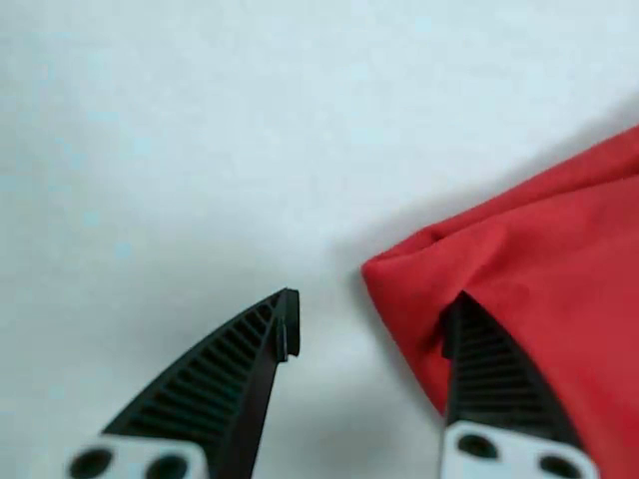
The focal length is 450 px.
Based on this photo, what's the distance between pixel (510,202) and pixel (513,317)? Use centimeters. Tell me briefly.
Somewhere around 3.5cm.
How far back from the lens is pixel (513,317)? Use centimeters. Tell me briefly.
Close to 13.5cm.
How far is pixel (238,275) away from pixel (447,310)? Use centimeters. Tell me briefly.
Best guess: 6.2cm.
